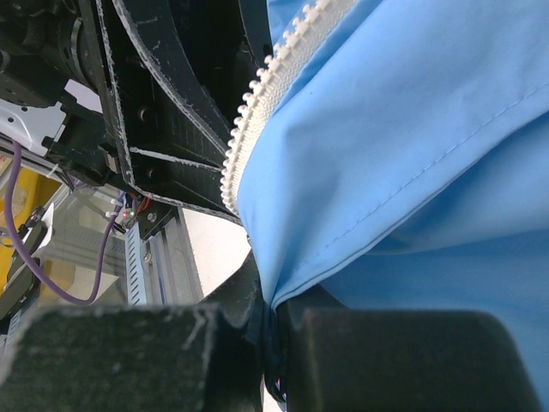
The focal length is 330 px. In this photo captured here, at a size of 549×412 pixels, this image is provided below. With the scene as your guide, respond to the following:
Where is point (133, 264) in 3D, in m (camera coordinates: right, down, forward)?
(-0.197, 0.078, 0.459)

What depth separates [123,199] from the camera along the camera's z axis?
569 millimetres

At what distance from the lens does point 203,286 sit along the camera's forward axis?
351 millimetres

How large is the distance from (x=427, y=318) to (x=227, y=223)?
0.340m

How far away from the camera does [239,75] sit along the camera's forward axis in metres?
0.162

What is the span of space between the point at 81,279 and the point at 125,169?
0.539 m

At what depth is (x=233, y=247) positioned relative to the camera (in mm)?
346

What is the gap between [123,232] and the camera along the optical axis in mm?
518

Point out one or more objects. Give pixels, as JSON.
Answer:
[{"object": "zipper teeth", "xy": [257, 112]}, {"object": "fabric", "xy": [413, 130]}]

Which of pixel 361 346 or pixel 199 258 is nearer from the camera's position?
pixel 361 346

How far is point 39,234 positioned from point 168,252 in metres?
0.507

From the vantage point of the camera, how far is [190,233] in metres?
0.405

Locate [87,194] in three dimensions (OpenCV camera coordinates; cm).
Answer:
(-42.7, -3.2, 74.9)

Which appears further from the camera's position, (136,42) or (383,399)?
(136,42)

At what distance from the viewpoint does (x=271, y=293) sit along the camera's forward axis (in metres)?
0.087

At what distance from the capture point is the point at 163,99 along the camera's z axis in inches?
5.92

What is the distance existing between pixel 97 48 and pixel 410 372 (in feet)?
0.528

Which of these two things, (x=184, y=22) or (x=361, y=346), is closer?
(x=361, y=346)
